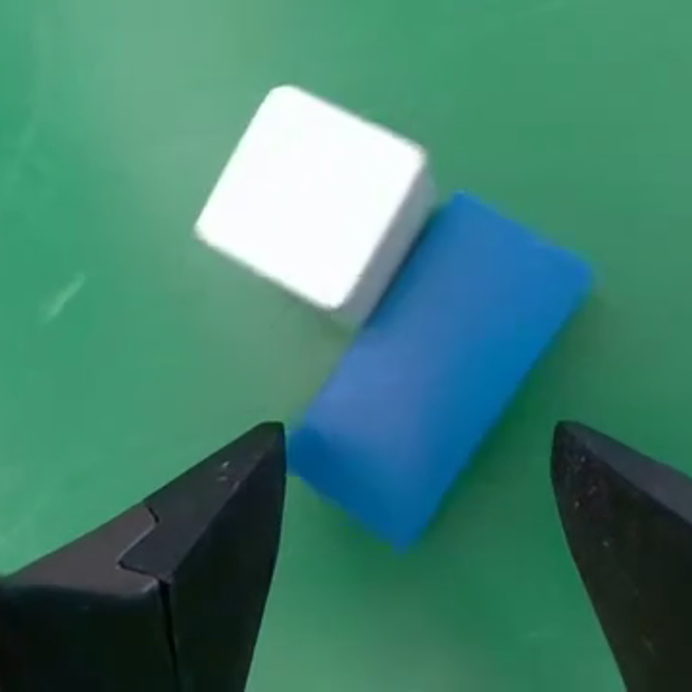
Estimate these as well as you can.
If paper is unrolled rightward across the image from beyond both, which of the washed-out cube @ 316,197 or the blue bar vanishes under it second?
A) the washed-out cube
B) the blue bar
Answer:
B) the blue bar
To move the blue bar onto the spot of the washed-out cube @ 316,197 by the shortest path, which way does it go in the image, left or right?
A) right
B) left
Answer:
B) left
